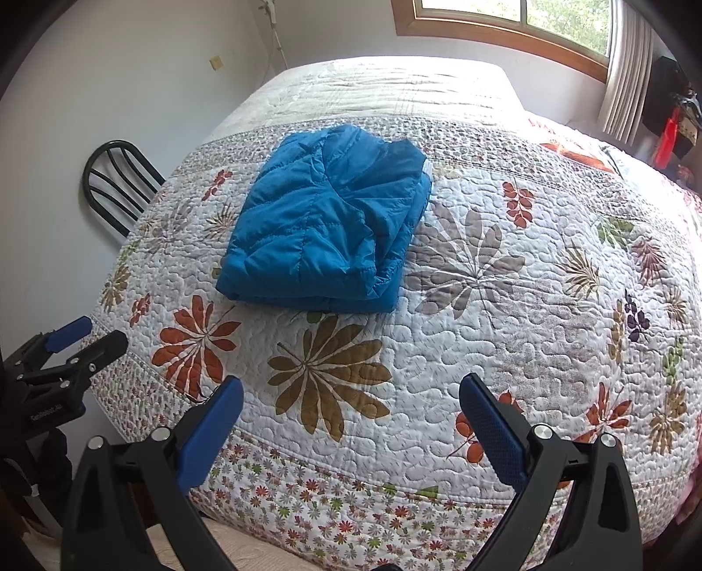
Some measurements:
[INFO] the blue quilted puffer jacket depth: 26.8 cm.
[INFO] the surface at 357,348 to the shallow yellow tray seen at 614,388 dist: No shallow yellow tray in view.
